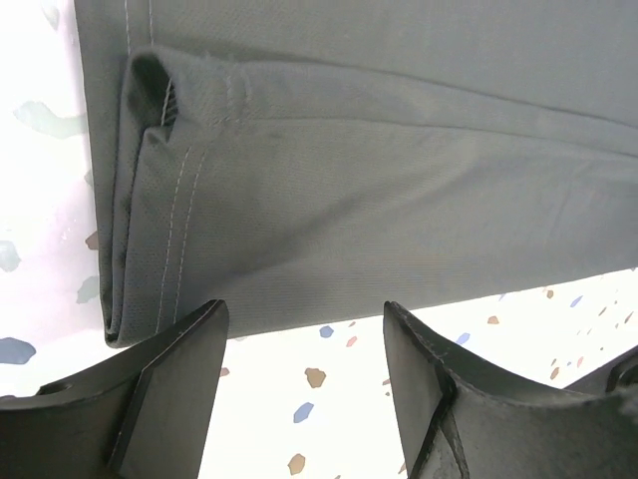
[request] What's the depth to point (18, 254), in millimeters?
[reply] 126 mm.
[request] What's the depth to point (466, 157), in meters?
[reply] 0.203 m.
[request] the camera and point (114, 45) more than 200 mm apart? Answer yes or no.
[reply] No.
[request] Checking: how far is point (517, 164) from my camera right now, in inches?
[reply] 8.8 in.
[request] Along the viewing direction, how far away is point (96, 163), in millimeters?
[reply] 124 mm.
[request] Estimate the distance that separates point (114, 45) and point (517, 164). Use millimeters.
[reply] 207 mm.
